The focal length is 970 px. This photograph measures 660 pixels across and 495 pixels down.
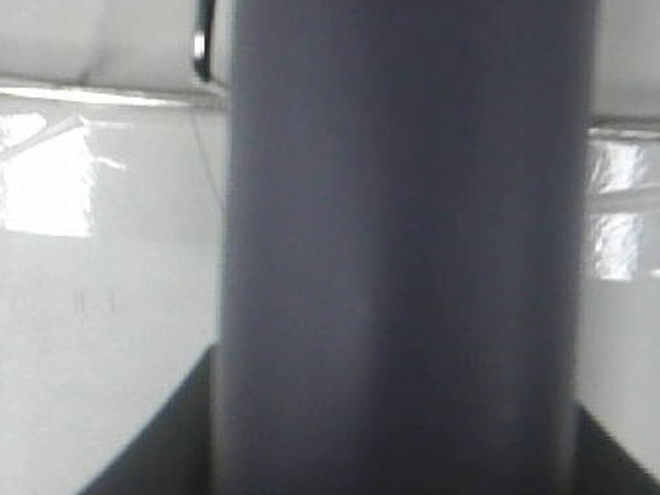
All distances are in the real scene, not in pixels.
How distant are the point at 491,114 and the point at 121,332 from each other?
0.17 meters

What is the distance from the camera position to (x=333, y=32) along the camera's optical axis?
7.7 centimetres

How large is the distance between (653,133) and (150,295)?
12.2 centimetres

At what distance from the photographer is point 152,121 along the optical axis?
0.721 feet

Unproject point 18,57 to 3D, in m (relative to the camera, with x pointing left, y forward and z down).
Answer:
(0.069, 0.216, -0.042)

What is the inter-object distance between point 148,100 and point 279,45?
5.72 inches

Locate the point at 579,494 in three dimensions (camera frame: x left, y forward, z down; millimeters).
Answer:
(-21, 85, 21)

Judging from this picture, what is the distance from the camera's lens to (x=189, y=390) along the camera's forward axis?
0.10 metres

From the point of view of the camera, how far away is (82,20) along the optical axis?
0.705 ft

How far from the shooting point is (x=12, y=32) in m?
0.21

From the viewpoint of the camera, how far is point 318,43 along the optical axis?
77 mm

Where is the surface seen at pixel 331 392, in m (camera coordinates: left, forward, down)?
(0.000, 0.079, 0.012)

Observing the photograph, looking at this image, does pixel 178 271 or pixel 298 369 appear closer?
pixel 298 369

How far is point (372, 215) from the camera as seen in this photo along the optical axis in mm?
78

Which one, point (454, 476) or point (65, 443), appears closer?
point (454, 476)

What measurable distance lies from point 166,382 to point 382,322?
0.535ft

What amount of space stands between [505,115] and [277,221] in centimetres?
2.1

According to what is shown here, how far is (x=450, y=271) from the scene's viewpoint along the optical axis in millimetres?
79

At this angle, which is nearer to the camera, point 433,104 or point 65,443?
point 433,104

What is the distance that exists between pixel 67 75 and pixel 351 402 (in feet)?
0.52

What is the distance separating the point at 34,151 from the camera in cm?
22.1
